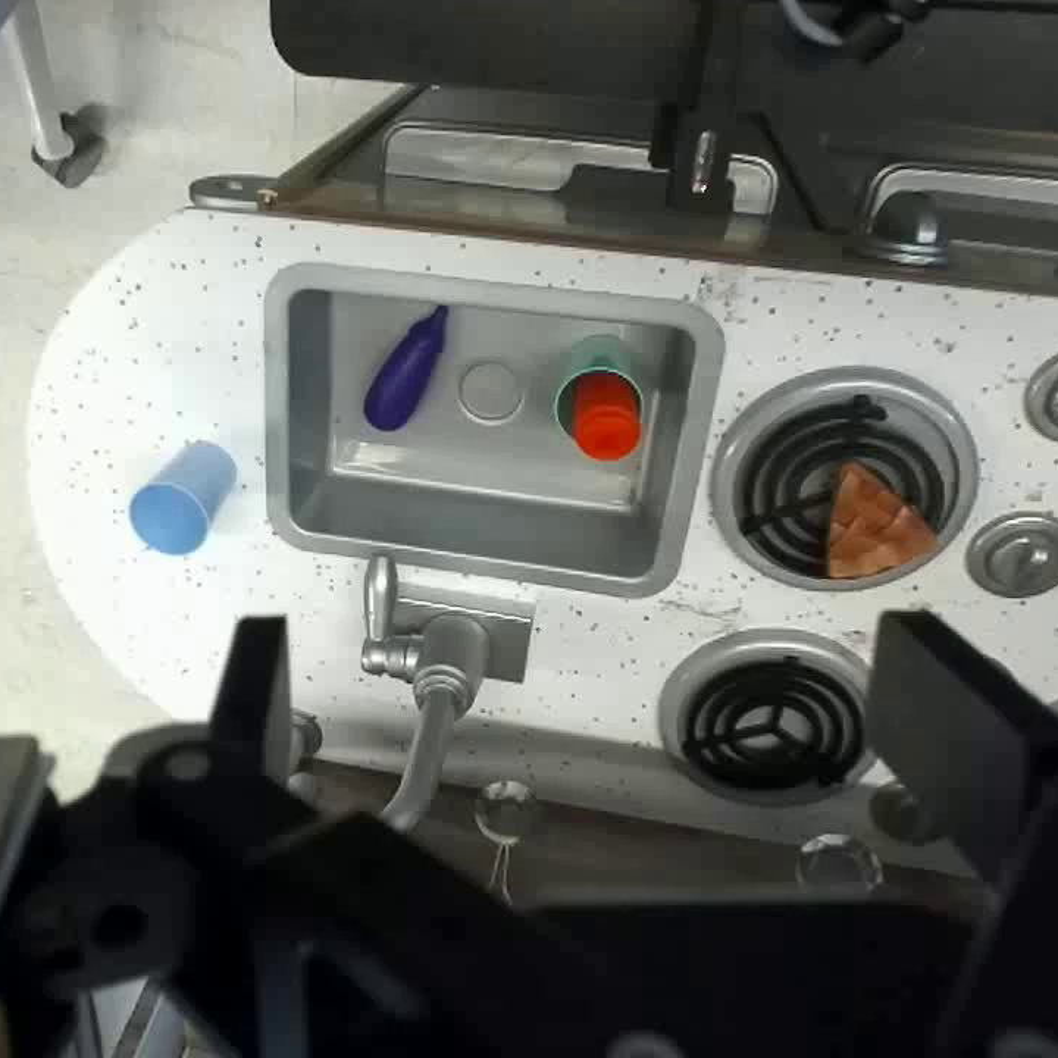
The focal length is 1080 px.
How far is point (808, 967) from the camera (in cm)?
9.0
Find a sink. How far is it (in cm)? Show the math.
Position in the image: (479, 531)
Endpoints: (267, 406), (702, 454)
Apparent size = √((702 − 267)² + (454 − 406)²) = 438 px
Actual size ≈ 25.4 cm
Depth = focal length × actual size / apparent size = 1080 × 25.4 / 438 = 62.6 cm
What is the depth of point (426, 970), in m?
0.09
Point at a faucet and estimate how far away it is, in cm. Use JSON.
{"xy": [453, 656], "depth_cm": 67.3}
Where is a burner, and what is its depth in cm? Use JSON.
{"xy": [797, 470], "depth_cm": 58.9}
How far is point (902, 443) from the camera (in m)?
0.57
